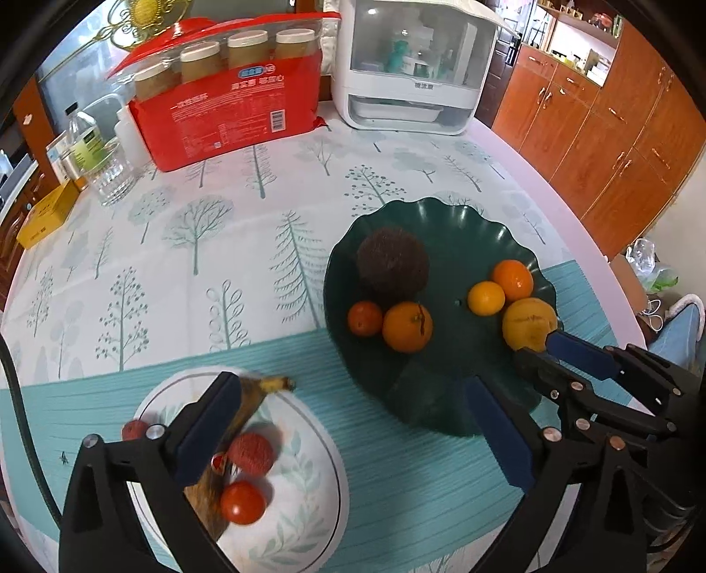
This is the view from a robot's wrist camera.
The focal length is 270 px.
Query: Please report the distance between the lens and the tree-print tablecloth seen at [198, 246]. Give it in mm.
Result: about 264 millimeters
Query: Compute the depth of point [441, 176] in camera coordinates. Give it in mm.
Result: about 350 millimeters
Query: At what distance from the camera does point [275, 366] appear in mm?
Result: about 211 millimeters
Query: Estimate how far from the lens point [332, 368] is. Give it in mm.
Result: about 214 millimeters
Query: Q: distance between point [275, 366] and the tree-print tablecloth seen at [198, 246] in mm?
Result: about 165 millimeters
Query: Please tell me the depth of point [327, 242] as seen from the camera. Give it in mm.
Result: about 275 millimeters
